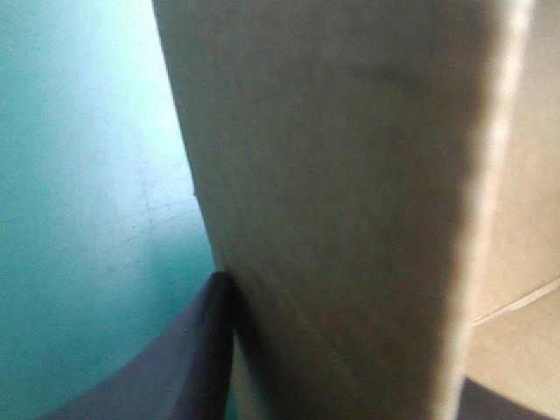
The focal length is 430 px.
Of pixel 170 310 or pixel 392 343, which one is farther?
pixel 170 310

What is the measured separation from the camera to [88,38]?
33.5 centimetres

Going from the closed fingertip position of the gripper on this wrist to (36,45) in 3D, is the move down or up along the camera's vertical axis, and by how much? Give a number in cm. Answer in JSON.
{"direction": "up", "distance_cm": 13.6}

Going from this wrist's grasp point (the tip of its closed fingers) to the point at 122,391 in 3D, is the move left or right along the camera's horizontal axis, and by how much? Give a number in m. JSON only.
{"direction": "left", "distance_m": 0.025}

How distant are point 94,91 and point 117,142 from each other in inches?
1.67

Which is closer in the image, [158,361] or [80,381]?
[158,361]

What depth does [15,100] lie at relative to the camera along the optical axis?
30.9 cm

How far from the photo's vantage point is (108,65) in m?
0.336

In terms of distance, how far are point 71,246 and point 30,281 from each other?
32 mm

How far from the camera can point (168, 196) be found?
1.086 feet

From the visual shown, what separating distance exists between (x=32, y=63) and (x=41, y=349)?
20.0cm

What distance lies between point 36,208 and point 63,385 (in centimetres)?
11.8

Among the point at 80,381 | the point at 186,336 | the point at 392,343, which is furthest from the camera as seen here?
the point at 80,381

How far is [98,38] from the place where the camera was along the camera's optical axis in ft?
1.109

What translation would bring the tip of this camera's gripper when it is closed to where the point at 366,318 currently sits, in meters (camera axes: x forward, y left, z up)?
(-0.062, -0.010, 0.014)

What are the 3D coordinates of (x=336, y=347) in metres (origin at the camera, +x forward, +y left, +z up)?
(0.066, -0.009, -0.024)

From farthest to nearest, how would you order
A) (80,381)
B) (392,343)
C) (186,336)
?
(80,381), (186,336), (392,343)

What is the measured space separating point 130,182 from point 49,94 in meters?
0.085

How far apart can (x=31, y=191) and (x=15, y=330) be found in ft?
0.300

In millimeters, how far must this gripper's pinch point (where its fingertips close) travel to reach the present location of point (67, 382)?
232

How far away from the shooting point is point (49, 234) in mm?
298

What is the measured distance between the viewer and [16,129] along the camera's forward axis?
0.305 meters

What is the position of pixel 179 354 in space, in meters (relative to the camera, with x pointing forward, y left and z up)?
(0.077, 0.017, -0.029)

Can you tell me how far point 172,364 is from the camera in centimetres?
7.4

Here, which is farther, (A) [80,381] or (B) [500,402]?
(A) [80,381]

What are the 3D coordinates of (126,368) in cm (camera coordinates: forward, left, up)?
(7.3, 2.5, -3.0)

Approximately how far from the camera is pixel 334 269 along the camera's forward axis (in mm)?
60
